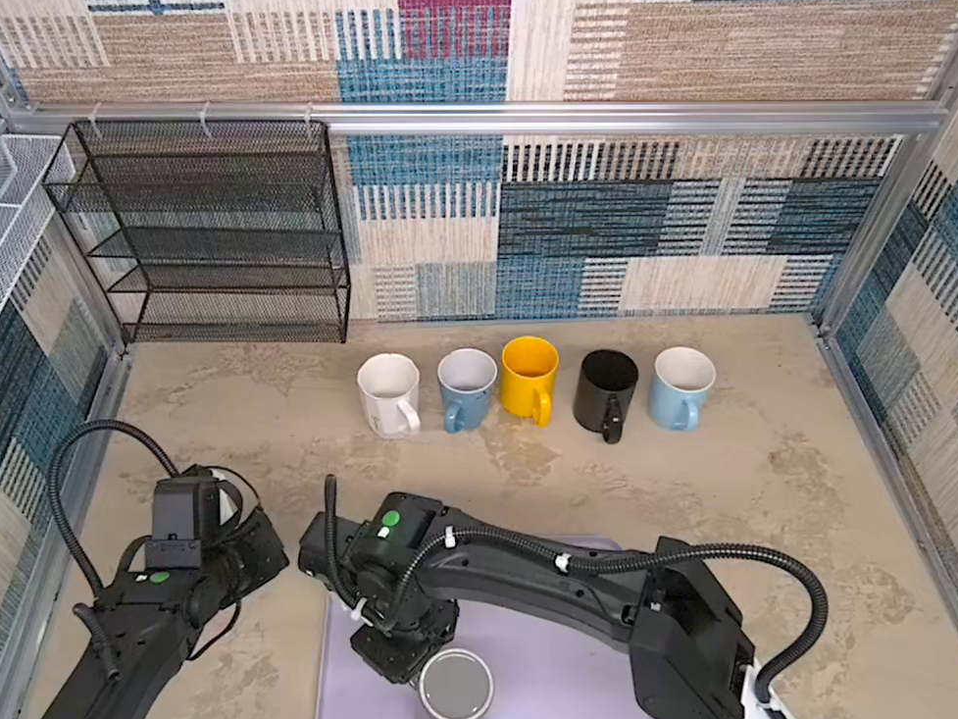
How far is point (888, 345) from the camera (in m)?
1.117
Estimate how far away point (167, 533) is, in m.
0.666
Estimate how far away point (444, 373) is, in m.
1.047
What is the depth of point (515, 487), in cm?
103.7
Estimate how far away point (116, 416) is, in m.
1.145
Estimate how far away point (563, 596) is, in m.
0.545
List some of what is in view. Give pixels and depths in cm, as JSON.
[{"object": "yellow mug", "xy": [529, 367], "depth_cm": 104.7}, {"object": "black mug", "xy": [605, 385], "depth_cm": 102.4}, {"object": "teal dotted floral mug", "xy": [467, 375], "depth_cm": 107.0}]
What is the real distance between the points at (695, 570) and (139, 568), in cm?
47.4
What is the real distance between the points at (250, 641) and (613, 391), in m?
0.571
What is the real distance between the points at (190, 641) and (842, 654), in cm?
74.0
